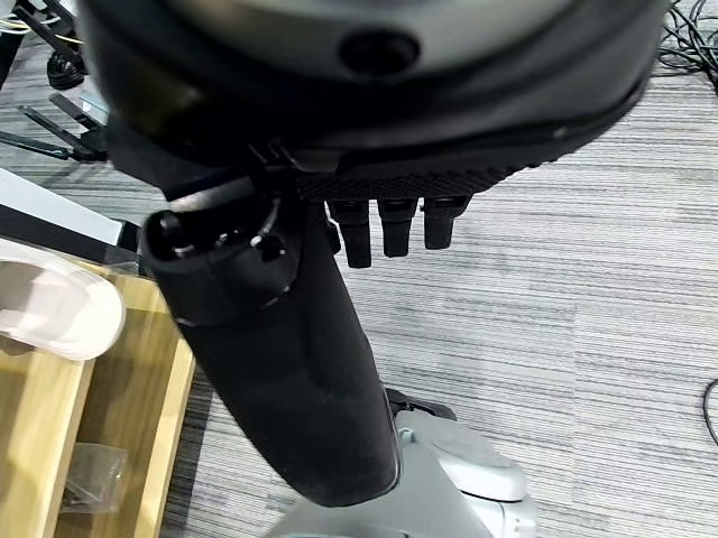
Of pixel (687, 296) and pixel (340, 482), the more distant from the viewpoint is pixel (687, 296).
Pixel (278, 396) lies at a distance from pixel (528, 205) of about 0.63 m.
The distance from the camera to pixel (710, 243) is 0.52 m.
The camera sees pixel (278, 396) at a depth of 0.07 m.
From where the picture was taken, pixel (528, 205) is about 0.60 m away.
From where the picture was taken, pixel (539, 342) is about 0.54 m away.
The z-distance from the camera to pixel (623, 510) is 0.46 m.
